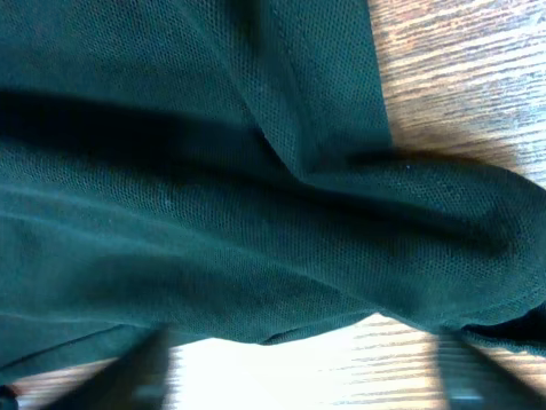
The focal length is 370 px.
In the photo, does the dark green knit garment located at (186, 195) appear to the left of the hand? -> yes
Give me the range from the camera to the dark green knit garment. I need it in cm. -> about 10.8 cm
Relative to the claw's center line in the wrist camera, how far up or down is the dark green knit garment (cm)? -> up by 2.9 cm
